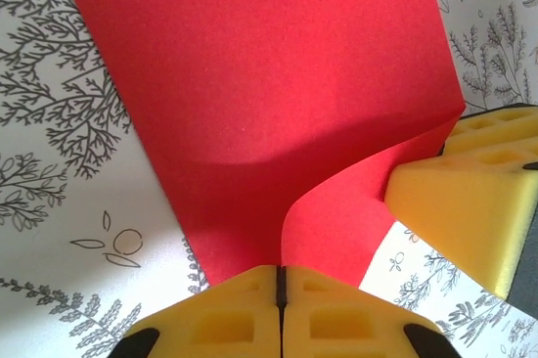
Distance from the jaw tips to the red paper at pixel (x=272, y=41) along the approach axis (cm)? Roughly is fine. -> 4 centimetres more.
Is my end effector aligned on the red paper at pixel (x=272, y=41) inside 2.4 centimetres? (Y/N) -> N
